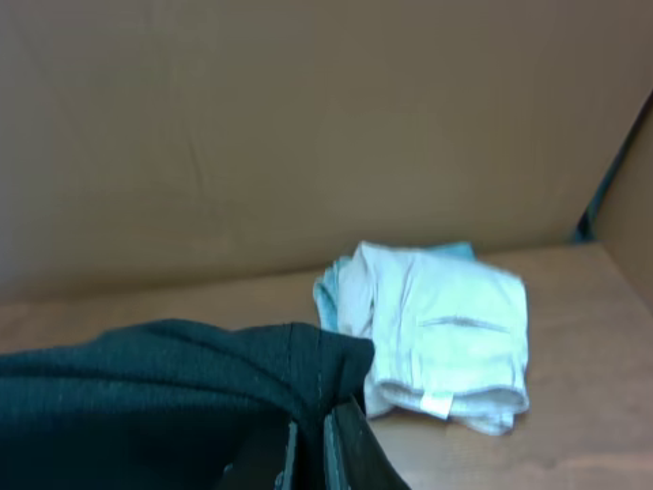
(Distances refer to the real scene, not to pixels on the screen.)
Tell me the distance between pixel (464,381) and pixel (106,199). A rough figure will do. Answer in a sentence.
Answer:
I'd say 0.58 m.
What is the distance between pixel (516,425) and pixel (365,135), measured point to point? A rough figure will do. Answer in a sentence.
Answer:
It comes to 0.46 m.
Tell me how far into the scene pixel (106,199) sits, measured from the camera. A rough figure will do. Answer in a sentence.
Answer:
Pixel (106,199) sits about 0.66 m away.
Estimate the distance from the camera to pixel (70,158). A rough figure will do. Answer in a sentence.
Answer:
Its depth is about 0.60 m.
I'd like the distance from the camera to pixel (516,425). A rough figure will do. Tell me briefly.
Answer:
Approximately 0.62 m.
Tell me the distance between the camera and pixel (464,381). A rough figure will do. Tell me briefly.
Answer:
Looks like 0.60 m.
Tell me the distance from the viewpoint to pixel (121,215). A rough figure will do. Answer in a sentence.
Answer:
That's 0.69 m.
